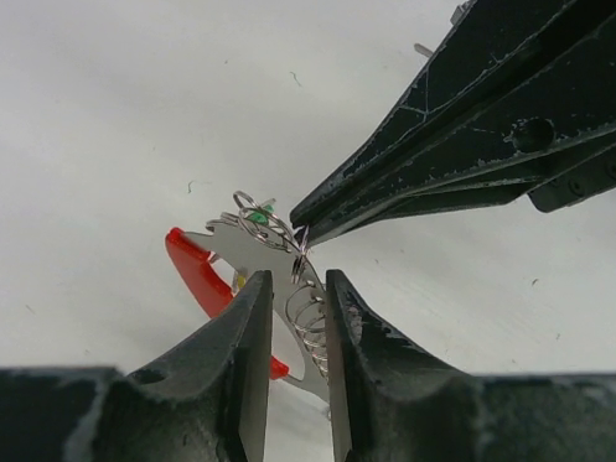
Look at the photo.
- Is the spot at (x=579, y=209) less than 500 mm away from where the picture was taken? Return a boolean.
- True
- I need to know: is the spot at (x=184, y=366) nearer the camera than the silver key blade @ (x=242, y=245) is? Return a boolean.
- True
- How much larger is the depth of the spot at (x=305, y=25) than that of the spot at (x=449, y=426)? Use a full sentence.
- Seen from the camera, the spot at (x=305, y=25) lies further off than the spot at (x=449, y=426) by about 391 mm.
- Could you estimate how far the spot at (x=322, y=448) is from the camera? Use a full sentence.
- Along the camera's viewing axis, the spot at (x=322, y=448) is 266 mm out.
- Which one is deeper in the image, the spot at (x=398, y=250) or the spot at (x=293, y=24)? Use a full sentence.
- Of the pair the spot at (x=293, y=24) and the spot at (x=398, y=250), the one farther out is the spot at (x=293, y=24).
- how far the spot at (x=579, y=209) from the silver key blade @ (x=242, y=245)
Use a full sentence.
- Measured point to point, the spot at (x=579, y=209) and the silver key blade @ (x=242, y=245) are 313 mm apart.
